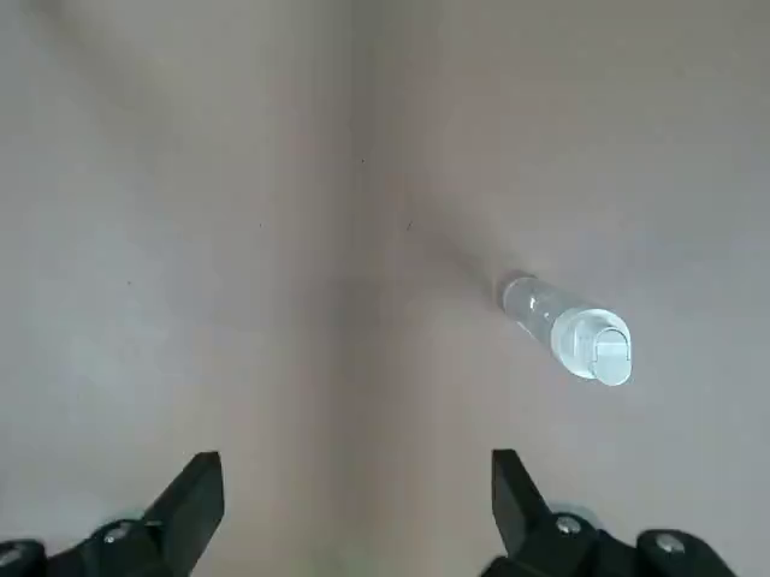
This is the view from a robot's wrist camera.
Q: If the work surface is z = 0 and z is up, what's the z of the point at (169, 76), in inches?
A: The point at (169, 76) is 0.0 inches above the work surface.
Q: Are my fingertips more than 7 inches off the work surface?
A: yes
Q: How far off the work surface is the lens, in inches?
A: The lens's height over the work surface is 23.6 inches.
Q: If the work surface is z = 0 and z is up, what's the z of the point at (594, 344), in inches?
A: Relative to the work surface, the height of the point at (594, 344) is 9.6 inches.
